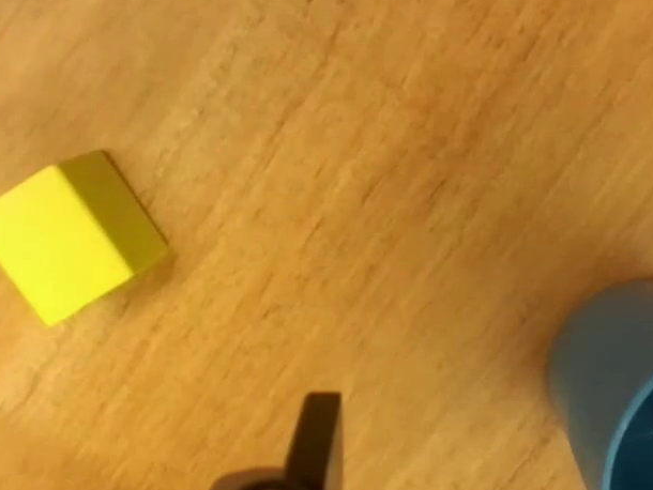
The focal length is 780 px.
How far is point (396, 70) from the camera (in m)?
0.227
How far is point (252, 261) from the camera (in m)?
0.239
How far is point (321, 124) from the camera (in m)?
0.230
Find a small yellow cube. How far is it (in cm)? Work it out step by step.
Pixel: (61, 236)
Opposite edges: (8, 275), (135, 194)
Apparent size = sqrt((135 - 8)**2 + (275 - 194)**2) = 151 px
Actual size ~ 4.1 cm
Depth = focal length * actual size / apparent size = 780 * 4.1 / 151 = 21.2 cm
